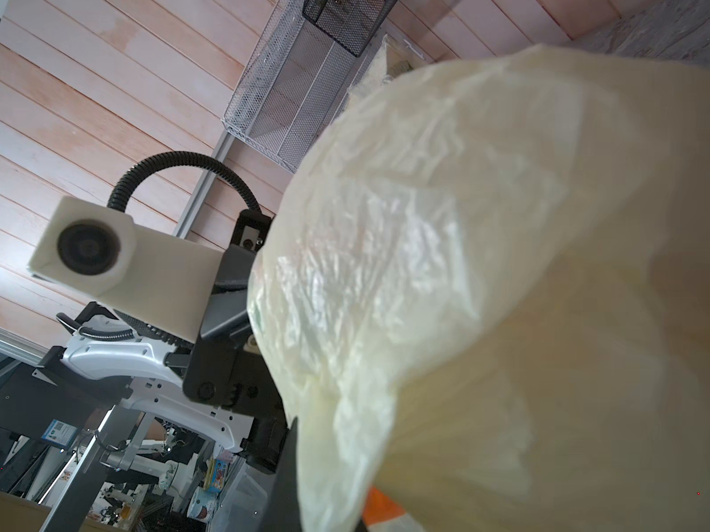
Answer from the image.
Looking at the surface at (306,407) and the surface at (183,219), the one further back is the surface at (183,219).
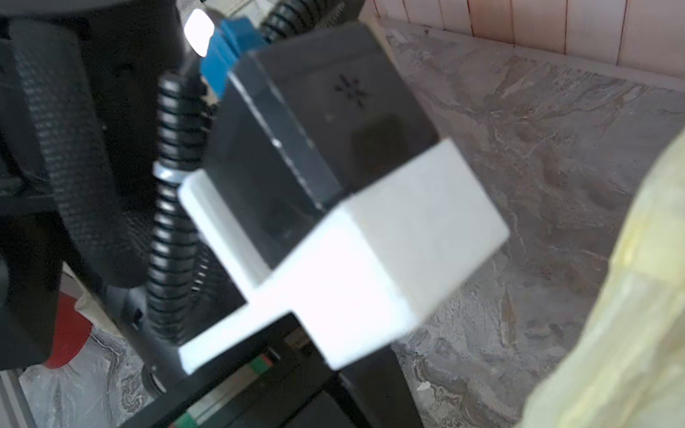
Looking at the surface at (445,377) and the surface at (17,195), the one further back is the surface at (445,377).
